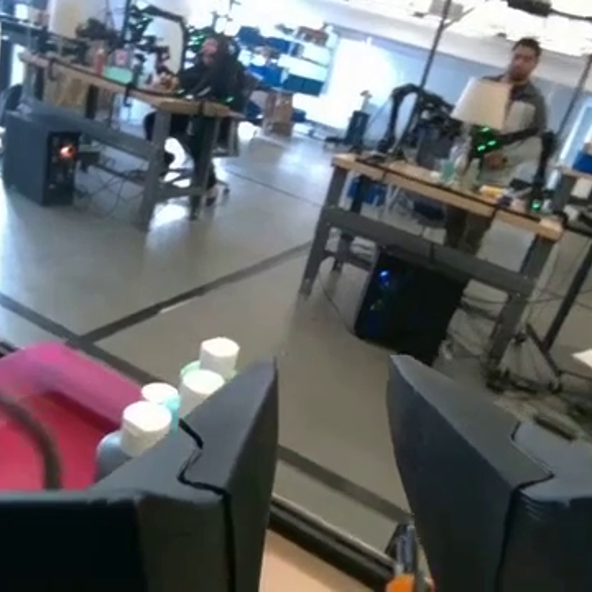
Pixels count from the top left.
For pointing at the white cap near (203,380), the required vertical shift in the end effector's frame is down.
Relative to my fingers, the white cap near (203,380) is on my left.
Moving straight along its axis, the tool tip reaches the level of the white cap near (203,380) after 21.6 cm.
